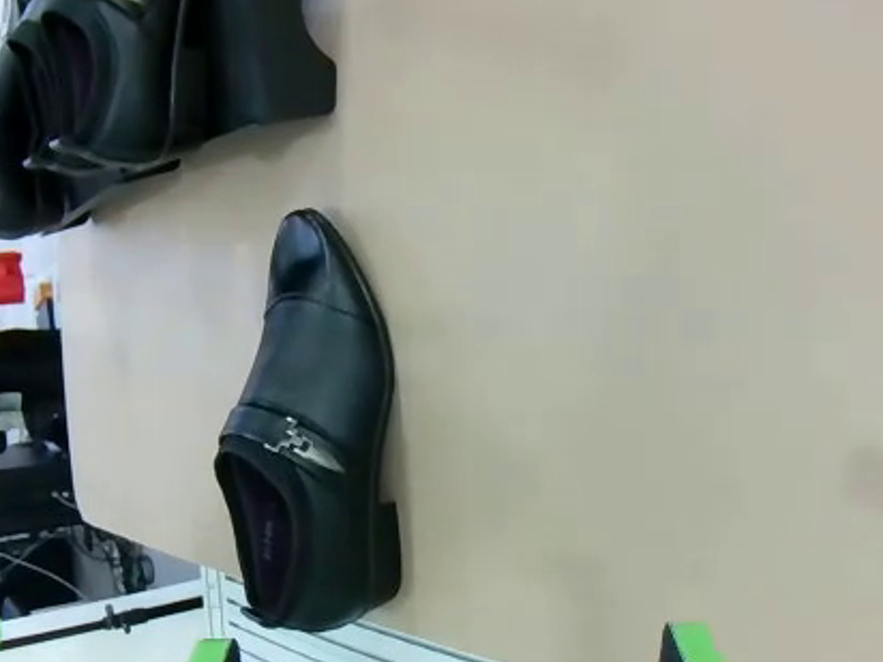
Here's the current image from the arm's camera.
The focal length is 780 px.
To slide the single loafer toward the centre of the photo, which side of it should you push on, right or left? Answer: left
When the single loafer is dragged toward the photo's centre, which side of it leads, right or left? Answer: right
